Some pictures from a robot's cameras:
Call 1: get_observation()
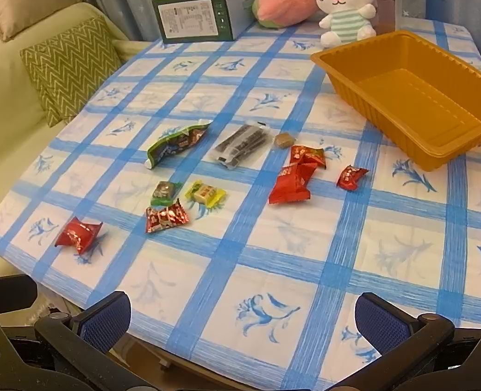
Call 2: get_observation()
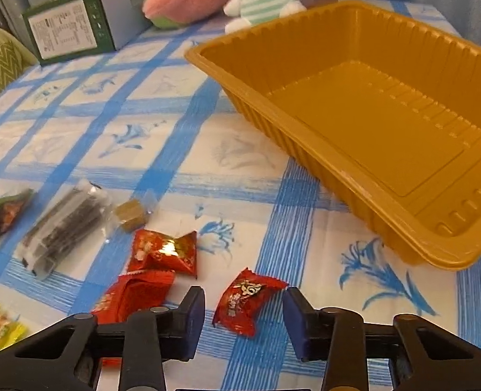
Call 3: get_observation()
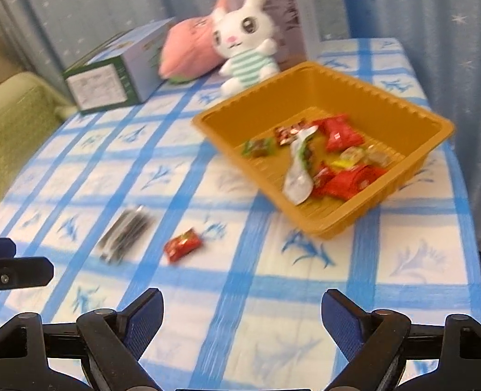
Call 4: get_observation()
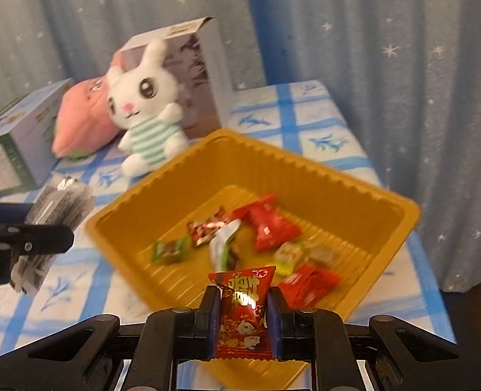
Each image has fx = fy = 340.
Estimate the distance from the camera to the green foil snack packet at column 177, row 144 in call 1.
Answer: Approximately 49.3cm.
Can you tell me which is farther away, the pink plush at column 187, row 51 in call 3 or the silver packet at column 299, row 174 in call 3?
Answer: Looks like the pink plush.
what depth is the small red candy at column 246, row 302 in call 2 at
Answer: It's about 17.5cm away.
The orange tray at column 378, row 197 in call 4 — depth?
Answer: It's roughly 29.8cm from the lens.
